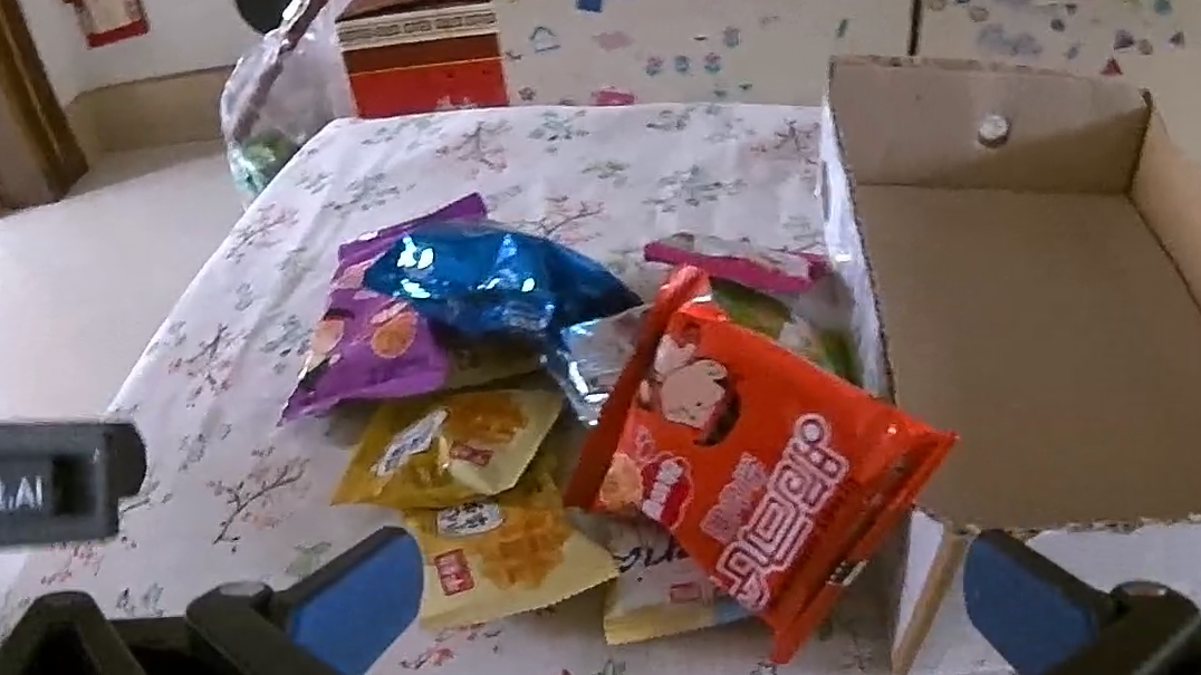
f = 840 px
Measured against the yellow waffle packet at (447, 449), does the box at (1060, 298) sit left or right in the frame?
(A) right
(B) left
(A) right
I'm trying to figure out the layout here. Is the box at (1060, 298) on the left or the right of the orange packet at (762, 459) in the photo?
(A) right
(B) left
(A) right
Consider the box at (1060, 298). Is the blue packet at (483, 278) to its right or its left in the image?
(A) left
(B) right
(A) left
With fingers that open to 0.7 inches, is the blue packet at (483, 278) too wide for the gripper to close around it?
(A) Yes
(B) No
(A) Yes
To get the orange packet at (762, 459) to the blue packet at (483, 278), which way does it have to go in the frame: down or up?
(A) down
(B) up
(B) up
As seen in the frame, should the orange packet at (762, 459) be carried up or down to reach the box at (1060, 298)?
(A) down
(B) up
(B) up
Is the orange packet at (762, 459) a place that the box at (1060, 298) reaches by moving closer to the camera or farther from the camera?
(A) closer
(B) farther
(A) closer
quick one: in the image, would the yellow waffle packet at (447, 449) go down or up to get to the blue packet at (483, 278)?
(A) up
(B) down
(A) up
